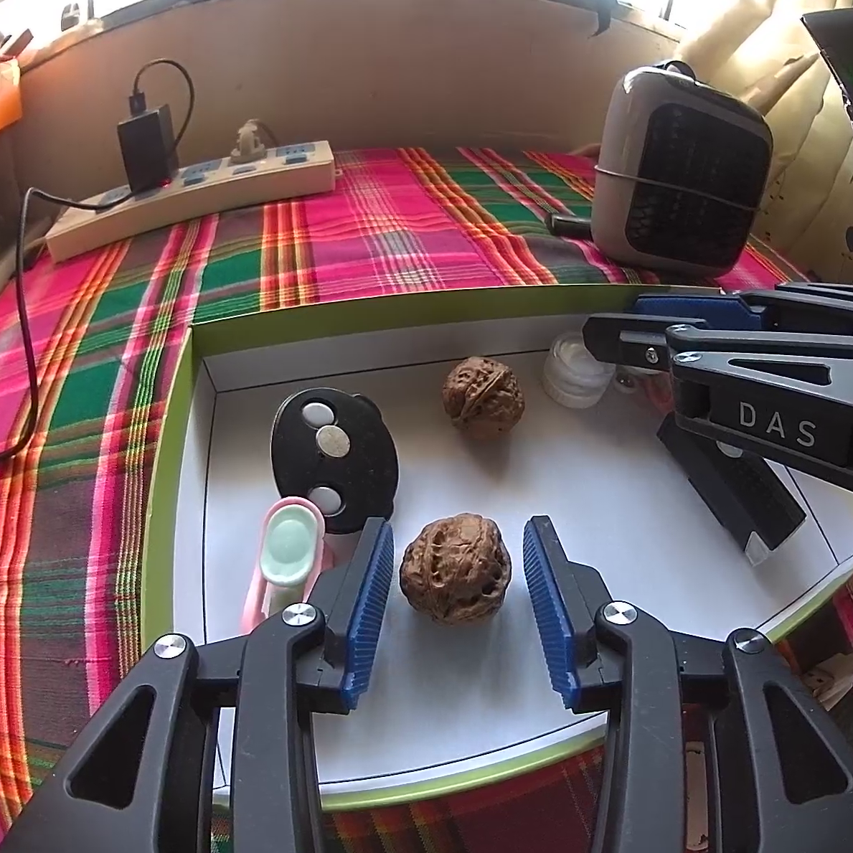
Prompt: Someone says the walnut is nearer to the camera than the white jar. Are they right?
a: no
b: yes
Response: b

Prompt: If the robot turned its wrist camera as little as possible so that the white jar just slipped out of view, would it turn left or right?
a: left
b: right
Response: a

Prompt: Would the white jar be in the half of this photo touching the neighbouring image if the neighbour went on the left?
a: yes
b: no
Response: b

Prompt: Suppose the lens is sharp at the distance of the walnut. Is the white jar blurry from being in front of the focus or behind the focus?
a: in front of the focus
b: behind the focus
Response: b

